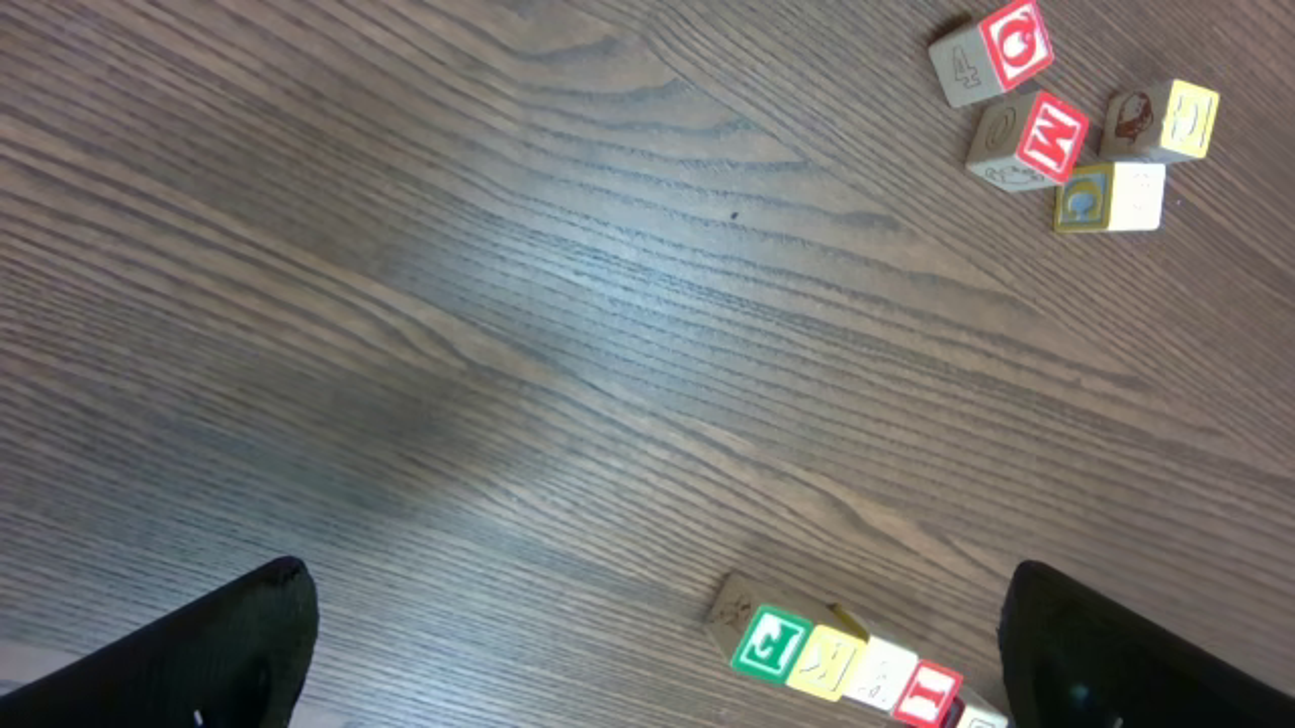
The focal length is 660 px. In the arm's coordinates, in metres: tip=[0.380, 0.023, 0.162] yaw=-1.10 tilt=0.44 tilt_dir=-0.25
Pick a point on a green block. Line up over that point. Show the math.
Green block: at (780, 629)
Where the gripper would land: (517, 397)
Error right in the image ≈ 0.102 m
Error up in the image ≈ -0.097 m
Image right, in the arm's axes = (cos(yaw), sin(yaw)) = (cos(-1.10), sin(-1.10)) = (0.454, -0.891)
Image up, in the arm's axes = (-sin(yaw), cos(yaw)) = (0.891, 0.454)
Move = error right × image right + error up × image up = 0.102 × (0.454, -0.891) + (-0.097) × (0.891, 0.454) = (-0.040, -0.135) m
Target = tip + move = (0.380, 0.023) + (-0.040, -0.135) = (0.340, -0.112) m
Length of the move = √((-0.040)² + (-0.135)²) = 0.141 m
Lined up already (within 0.02 m)? 0.141 ≥ 0.02, so no
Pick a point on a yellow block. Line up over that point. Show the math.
Yellow block: at (830, 658)
Where the gripper would land: (517, 397)
Error right in the image ≈ 0.127 m
Error up in the image ≈ -0.114 m
Image right, in the arm's axes = (cos(yaw), sin(yaw)) = (cos(-1.10), sin(-1.10)) = (0.454, -0.891)
Image up, in the arm's axes = (-sin(yaw), cos(yaw)) = (0.891, 0.454)
Move = error right × image right + error up × image up = 0.127 × (0.454, -0.891) + (-0.114) × (0.891, 0.454) = (-0.044, -0.165) m
Target = tip + move = (0.380, 0.023) + (-0.044, -0.165) = (0.336, -0.142) m
Length of the move = √((-0.044)² + (-0.165)²) = 0.171 m
Lined up already (within 0.02 m)? 0.171 ≥ 0.02, so no
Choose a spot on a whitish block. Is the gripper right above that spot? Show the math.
Whitish block: at (1158, 130)
Where the gripper would land: (517, 397)
Error right in the image ≈ 0.285 m
Error up in the image ≈ 0.116 m
Image right, in the arm's axes = (cos(yaw), sin(yaw)) = (cos(-1.10), sin(-1.10)) = (0.454, -0.891)
Image up, in the arm's axes = (-sin(yaw), cos(yaw)) = (0.891, 0.454)
Move = error right × image right + error up × image up = 0.285 × (0.454, -0.891) + 0.116 × (0.891, 0.454) = (0.233, -0.201) m
Target = tip + move = (0.380, 0.023) + (0.233, -0.201) = (0.613, -0.178) m
Length of the move = √(0.233² + (-0.201)²) = 0.308 m
Lined up (within 0.02 m)? 0.308 ≥ 0.02, so no
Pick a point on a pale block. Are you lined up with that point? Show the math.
Pale block: at (1026, 142)
Where the gripper would land: (517, 397)
Error right in the image ≈ 0.207 m
Error up in the image ≈ 0.105 m
Image right, in the arm's axes = (cos(yaw), sin(yaw)) = (cos(-1.10), sin(-1.10)) = (0.454, -0.891)
Image up, in the arm's axes = (-sin(yaw), cos(yaw)) = (0.891, 0.454)
Move = error right × image right + error up × image up = 0.207 × (0.454, -0.891) + 0.105 × (0.891, 0.454) = (0.188, -0.137) m
Target = tip + move = (0.380, 0.023) + (0.188, -0.137) = (0.568, -0.114) m
Length of the move = √(0.188² + (-0.137)²) = 0.233 m
Lined up (within 0.02 m)? 0.233 ≥ 0.02, so no
